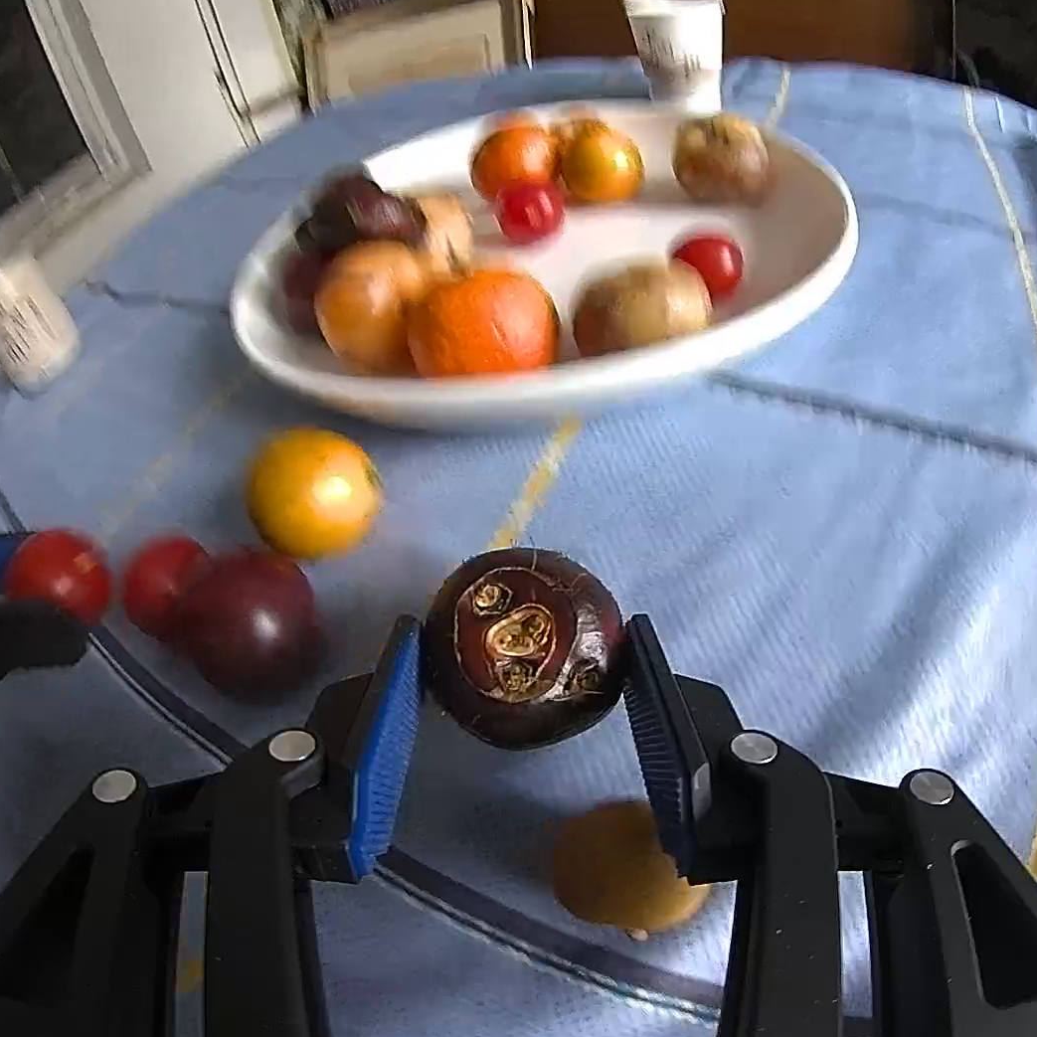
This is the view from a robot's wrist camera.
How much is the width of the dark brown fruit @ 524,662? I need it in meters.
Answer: 0.037
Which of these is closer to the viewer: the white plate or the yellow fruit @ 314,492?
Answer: yellow fruit
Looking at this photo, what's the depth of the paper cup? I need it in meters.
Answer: 0.330
